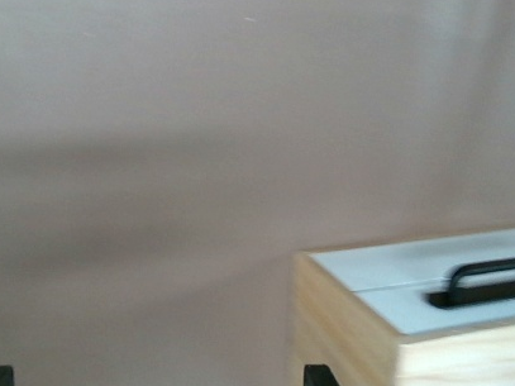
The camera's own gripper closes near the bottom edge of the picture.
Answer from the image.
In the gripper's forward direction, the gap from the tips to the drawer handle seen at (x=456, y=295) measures 0.276 metres.
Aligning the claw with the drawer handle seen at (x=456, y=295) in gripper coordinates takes 0.251 metres right and 0.058 metres down.
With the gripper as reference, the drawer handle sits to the right.
